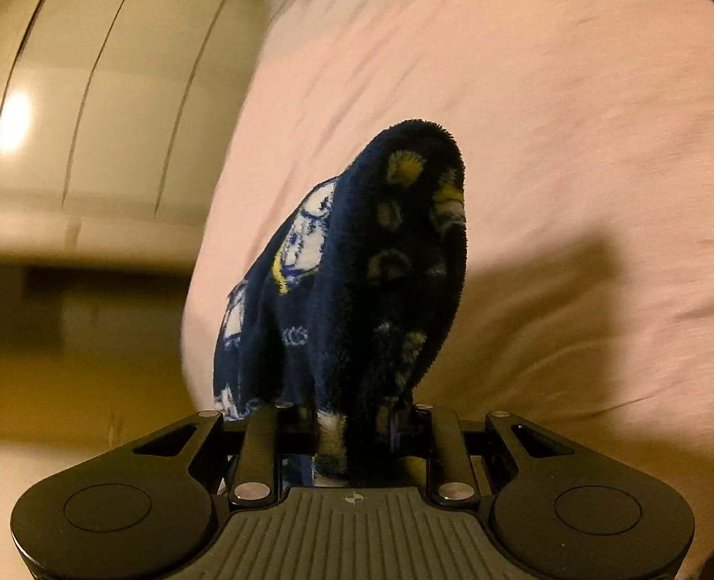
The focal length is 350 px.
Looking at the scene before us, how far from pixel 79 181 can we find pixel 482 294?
7.126ft

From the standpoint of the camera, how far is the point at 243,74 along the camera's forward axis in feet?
5.639

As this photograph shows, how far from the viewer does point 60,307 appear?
85.12 inches

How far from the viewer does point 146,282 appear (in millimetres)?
2553

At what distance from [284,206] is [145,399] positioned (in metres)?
1.686

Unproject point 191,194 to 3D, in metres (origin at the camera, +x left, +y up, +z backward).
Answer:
(1.005, 0.590, -1.884)

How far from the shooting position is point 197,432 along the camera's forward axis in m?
0.075

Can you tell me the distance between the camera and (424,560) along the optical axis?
1.55 inches

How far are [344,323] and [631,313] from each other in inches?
7.35

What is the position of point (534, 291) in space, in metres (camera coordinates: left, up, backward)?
(-0.124, 0.000, -0.220)

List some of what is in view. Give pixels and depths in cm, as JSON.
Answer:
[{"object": "wall", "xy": [99, 102], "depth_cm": 132.9}, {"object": "bedsheet", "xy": [564, 148], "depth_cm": 20.9}]

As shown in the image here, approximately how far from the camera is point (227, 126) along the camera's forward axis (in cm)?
182.4

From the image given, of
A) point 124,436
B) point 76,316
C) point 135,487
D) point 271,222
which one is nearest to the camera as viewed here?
point 135,487

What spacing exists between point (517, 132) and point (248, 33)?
2.128 metres

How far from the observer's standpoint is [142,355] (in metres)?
1.947

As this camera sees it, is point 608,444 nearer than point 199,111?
Yes

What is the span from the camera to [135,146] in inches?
61.75
